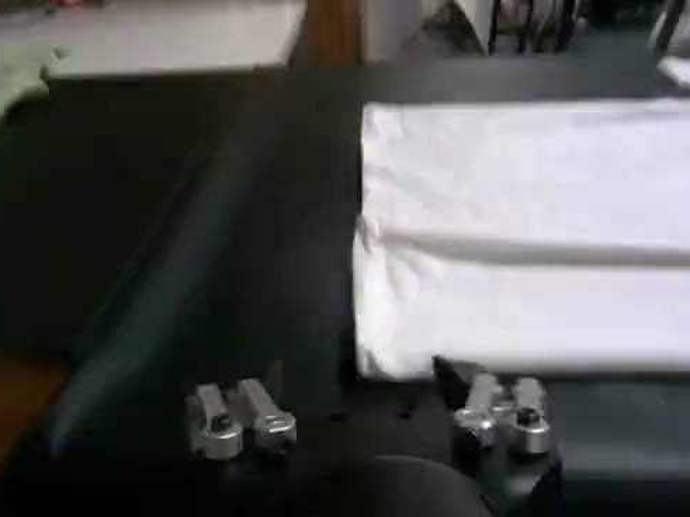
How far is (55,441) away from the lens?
9.71 inches

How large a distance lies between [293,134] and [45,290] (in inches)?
11.15

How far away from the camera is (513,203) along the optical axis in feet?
1.24

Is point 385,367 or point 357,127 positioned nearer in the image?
point 385,367

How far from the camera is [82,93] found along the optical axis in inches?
25.31

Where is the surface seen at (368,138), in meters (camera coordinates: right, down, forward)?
(0.024, -0.122, 0.473)

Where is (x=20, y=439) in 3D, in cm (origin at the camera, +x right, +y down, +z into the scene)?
(-17.9, 10.0, 25.1)

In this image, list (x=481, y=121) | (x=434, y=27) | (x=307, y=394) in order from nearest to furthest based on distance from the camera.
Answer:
(x=307, y=394) < (x=481, y=121) < (x=434, y=27)

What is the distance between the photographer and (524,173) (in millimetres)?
409

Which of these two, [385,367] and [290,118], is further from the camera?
[290,118]

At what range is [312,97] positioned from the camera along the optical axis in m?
0.58

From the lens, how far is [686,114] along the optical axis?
473 mm

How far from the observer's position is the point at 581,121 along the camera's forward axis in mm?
480

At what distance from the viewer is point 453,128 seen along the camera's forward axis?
0.48 metres

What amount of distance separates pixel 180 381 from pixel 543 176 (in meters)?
0.33

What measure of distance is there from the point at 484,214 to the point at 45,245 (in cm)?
35.9

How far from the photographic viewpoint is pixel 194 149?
0.49 m

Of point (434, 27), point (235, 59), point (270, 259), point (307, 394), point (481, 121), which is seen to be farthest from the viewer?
point (434, 27)

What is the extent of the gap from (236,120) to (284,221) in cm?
21.7

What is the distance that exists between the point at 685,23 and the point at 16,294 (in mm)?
3402

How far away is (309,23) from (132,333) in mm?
1060

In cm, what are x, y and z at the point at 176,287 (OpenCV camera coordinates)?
(-12.1, 2.1, 33.2)

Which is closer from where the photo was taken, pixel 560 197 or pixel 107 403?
pixel 107 403
